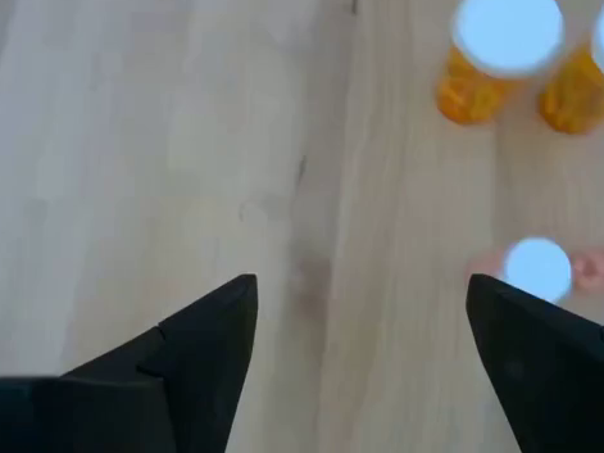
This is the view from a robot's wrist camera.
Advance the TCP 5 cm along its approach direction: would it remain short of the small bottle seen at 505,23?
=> Yes
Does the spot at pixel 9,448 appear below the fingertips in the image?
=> Yes
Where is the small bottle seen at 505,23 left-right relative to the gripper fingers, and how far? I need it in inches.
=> right: 2.7
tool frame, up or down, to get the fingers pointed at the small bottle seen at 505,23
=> up
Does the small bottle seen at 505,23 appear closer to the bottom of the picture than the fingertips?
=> No
